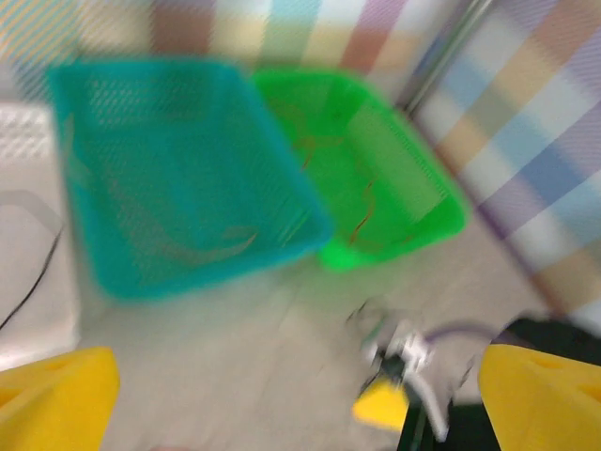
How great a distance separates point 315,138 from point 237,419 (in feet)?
1.62

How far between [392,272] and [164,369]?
1.175 feet

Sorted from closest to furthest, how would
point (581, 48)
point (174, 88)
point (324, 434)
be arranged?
point (324, 434), point (174, 88), point (581, 48)

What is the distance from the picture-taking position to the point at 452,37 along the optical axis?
29.89 inches

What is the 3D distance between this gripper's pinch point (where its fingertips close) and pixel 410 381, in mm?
205

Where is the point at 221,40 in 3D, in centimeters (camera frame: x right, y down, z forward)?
(-11.6, -29.2, 57.5)

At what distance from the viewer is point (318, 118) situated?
723 mm

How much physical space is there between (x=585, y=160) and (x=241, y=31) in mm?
610

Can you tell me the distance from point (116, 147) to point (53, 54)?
0.461 feet

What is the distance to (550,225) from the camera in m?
0.68

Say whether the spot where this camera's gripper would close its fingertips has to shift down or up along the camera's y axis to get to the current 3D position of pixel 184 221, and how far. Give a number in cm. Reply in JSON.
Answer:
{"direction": "up", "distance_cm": 4.3}

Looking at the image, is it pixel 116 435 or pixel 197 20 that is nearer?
pixel 116 435

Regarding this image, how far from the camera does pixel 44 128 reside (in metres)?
0.46

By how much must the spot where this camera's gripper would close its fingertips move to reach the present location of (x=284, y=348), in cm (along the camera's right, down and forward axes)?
(-1.5, 11.4, 36.2)

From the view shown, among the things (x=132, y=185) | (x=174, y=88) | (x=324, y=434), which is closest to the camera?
(x=324, y=434)

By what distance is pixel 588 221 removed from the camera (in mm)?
630

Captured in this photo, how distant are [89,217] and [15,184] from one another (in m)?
0.18

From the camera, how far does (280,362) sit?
44.4 centimetres

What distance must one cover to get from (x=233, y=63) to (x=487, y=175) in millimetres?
564

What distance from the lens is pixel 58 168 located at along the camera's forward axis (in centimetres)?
46.0

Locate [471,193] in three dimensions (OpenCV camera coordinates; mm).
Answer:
(393, -75, 816)

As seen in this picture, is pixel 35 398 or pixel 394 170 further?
pixel 394 170

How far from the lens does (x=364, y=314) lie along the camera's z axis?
52.0cm

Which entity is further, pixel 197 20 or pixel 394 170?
pixel 394 170

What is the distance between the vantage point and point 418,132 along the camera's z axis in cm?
91.0

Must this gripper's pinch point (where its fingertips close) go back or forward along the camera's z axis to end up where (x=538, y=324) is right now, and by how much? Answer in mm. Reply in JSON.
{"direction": "forward", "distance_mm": 121}

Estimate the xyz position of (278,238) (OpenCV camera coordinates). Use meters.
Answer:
(-0.024, 0.016, 0.519)
